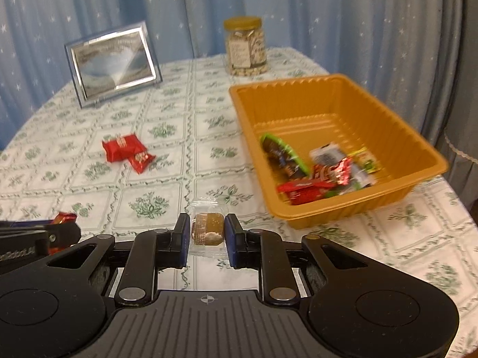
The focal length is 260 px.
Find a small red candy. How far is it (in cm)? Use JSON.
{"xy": [122, 147], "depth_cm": 39.1}
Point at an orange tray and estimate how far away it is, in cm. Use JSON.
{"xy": [310, 112], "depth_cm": 41.6}
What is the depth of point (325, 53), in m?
0.881
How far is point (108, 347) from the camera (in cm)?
3.8
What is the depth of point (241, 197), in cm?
30.3
